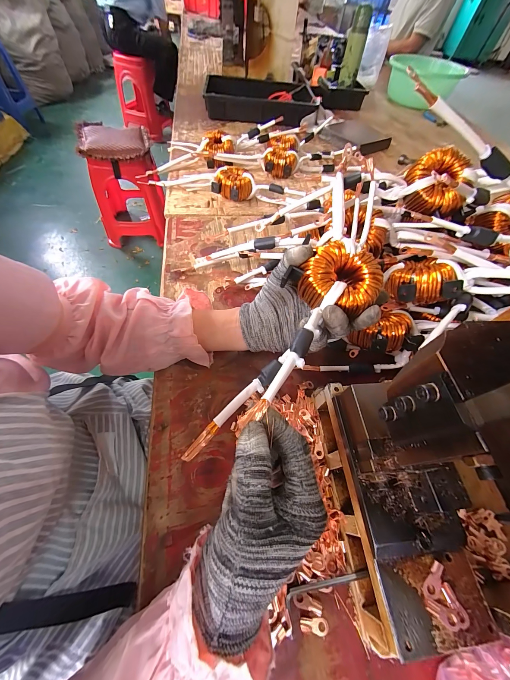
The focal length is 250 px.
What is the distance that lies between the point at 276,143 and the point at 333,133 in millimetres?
239

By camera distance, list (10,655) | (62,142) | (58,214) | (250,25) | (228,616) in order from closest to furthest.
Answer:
(228,616) → (10,655) → (250,25) → (58,214) → (62,142)

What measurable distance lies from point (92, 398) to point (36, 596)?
205 mm

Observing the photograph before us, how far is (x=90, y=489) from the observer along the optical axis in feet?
1.026

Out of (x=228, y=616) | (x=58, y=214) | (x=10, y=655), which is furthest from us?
(x=58, y=214)

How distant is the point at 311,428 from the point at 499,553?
21.4cm

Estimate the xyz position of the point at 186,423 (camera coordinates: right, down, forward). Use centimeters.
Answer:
(-8.3, 10.1, 30.3)

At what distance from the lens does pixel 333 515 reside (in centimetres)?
26.4

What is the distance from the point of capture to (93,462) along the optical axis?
334mm

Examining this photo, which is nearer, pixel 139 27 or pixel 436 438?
pixel 436 438

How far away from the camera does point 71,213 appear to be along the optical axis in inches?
60.30

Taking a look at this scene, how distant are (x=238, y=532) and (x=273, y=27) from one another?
1.242m

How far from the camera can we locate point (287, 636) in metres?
0.215

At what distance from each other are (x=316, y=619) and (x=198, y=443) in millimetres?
188

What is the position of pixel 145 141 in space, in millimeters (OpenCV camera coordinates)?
(-527, -955, 1206)

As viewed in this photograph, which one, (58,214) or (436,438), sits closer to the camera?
(436,438)

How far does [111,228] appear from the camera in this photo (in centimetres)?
134.7

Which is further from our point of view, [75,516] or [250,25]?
[250,25]

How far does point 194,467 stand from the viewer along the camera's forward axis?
0.279 metres

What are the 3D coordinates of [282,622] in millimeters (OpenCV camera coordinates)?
(24, 248, 220)

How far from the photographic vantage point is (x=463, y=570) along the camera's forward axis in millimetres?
206

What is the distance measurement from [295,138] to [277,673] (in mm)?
925

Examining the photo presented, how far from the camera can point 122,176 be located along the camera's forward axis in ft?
3.887
